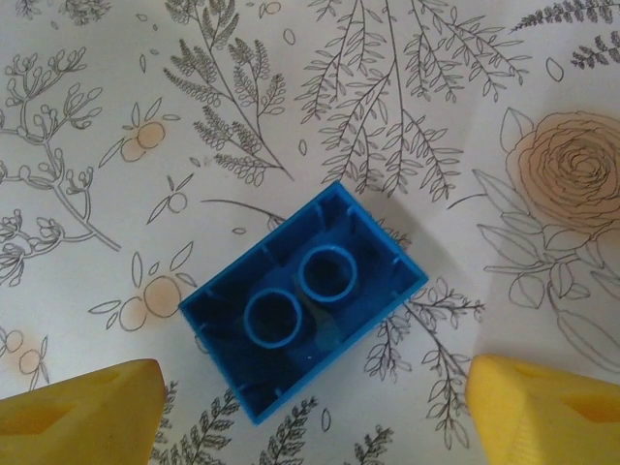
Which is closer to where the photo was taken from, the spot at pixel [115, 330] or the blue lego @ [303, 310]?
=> blue lego @ [303, 310]
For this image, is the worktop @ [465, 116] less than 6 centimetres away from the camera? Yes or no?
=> No.
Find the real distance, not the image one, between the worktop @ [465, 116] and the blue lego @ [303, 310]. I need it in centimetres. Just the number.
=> 8.1
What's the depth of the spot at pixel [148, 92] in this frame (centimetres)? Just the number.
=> 13.8
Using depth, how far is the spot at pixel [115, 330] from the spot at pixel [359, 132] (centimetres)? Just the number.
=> 9.6
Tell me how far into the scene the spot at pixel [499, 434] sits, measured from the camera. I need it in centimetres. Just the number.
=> 8.0
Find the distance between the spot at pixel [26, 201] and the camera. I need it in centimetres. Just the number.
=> 12.9
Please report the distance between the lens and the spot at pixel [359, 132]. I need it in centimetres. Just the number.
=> 12.2
